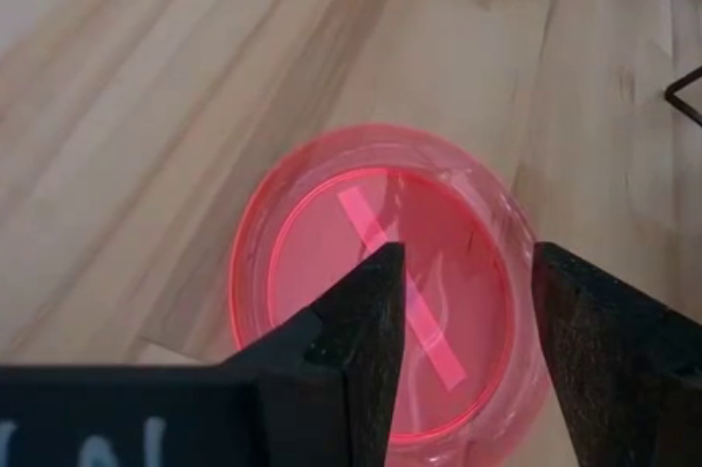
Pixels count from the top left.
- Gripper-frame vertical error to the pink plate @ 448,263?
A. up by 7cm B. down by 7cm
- B
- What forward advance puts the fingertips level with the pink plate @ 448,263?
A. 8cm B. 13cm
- B
